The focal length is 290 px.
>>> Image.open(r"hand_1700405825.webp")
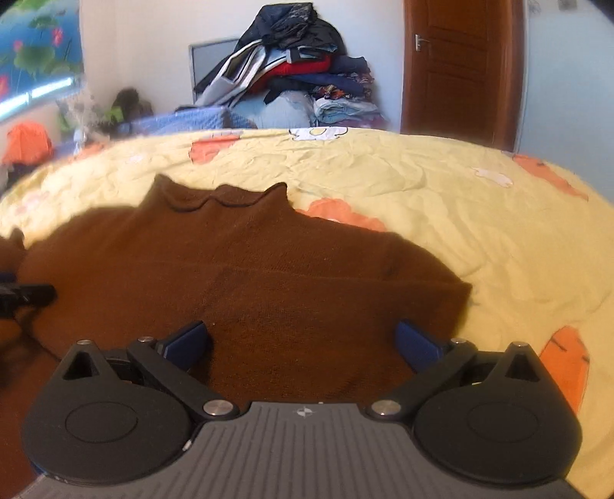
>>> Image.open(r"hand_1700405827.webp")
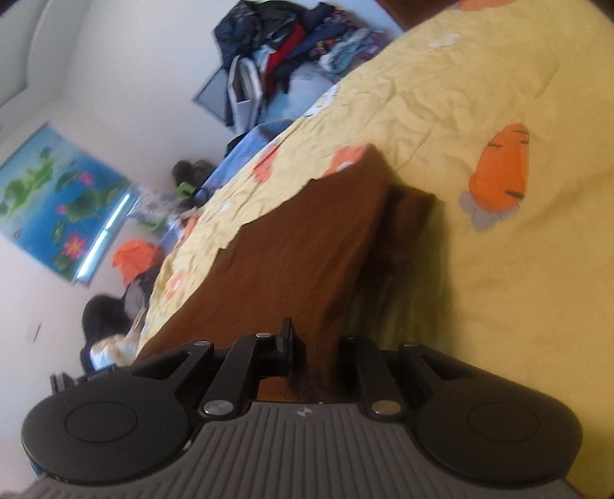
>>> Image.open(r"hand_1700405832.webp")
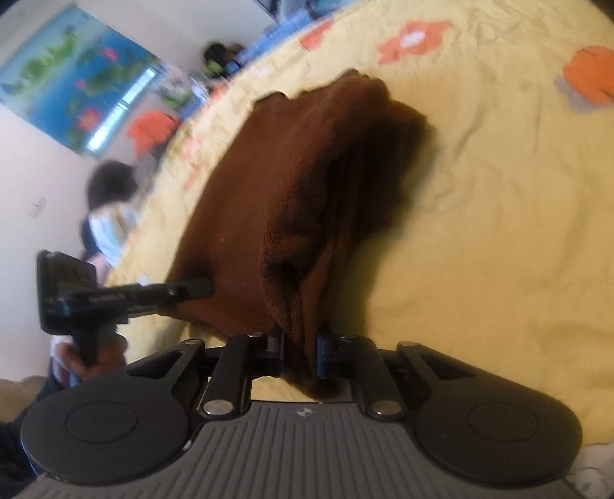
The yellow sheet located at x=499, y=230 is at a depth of 109 millimeters.
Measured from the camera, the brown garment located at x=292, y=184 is 119 millimeters away.
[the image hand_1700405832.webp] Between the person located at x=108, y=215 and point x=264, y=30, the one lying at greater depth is point x=264, y=30.
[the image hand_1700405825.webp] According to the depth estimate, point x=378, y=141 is 406 millimeters from the camera.
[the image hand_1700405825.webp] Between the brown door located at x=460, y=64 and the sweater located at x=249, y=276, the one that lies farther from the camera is the brown door.
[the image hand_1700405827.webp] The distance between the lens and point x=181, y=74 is 1877 millimeters.
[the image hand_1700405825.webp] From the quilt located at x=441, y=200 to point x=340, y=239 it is 127 millimeters.
